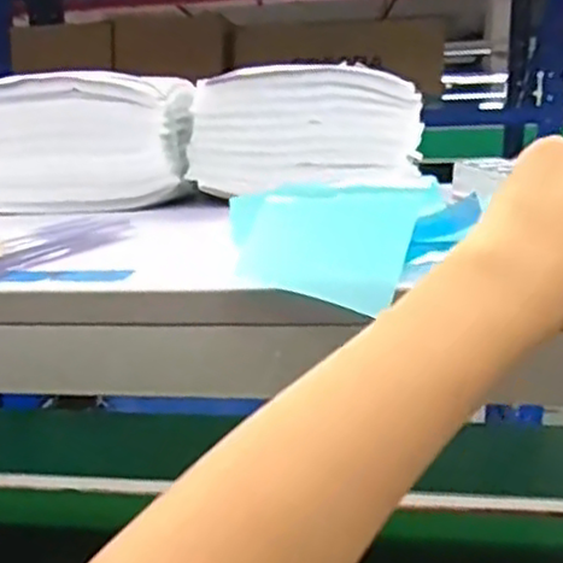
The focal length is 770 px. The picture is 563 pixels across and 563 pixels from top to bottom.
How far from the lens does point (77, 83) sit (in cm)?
77.1

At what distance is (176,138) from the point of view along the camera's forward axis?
797 millimetres

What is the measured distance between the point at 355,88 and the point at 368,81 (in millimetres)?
14

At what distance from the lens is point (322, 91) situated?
2.561 ft

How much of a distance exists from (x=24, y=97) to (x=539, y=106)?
7.568 ft

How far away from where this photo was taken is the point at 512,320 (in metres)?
0.28

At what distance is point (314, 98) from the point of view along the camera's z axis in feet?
2.56

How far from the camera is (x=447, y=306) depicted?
272 millimetres

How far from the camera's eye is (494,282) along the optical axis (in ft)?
0.93

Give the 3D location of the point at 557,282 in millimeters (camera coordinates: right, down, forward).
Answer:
(98, 1, 290)

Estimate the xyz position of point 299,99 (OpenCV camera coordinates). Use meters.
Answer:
(0.016, -0.182, 0.777)

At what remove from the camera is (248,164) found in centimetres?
79.5

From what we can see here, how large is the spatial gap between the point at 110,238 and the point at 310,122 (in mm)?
306

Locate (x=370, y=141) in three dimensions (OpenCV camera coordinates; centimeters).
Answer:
(8.8, -14.1, 79.5)

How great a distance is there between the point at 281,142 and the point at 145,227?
23.9 centimetres

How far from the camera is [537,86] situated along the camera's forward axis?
277.7 centimetres
